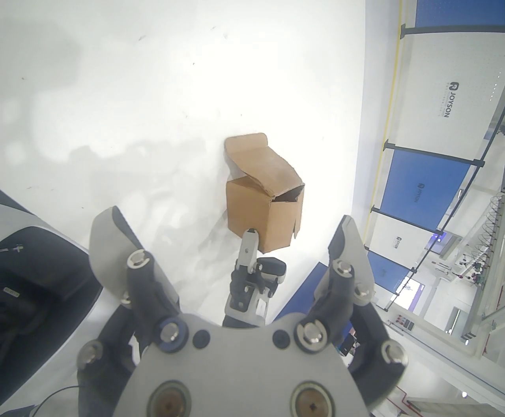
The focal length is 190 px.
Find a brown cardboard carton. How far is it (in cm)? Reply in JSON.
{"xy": [265, 200], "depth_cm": 22.5}
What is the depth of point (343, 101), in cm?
40.0
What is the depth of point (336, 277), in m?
0.079
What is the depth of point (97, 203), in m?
0.175
